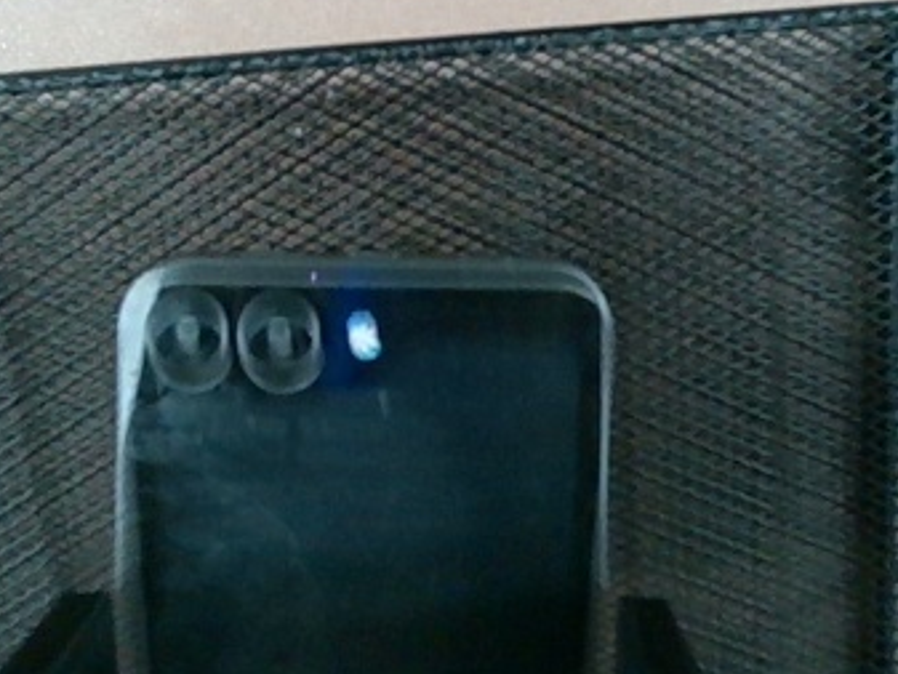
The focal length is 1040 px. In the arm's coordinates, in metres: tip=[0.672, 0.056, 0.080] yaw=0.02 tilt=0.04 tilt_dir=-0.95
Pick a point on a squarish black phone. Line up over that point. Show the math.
Squarish black phone: pixel (361, 526)
Spot straight below the gripper: (373, 637)
Offset right in the picture ~ -0.001 m
Offset up in the picture ~ 0.021 m
Picture right, in the arm's axes = (cos(yaw), sin(yaw)) = (cos(0.02), sin(0.02)) = (1.000, 0.020)
Picture up, in the arm's axes = (-sin(yaw), cos(yaw)) = (-0.020, 1.000)
Move = offset right * picture right + offset up * picture up = -0.001 * (1.000, 0.020) + 0.021 * (-0.020, 1.000) = (-0.001, 0.021) m
Goal = tip + move = (0.672, 0.056) + (-0.001, 0.021) = (0.671, 0.077) m
Distance to move = sqrt((-0.001)**2 + 0.021**2) = 0.021 m
Already lined up (within 0.02 m)? 0.021 >= 0.02, so no
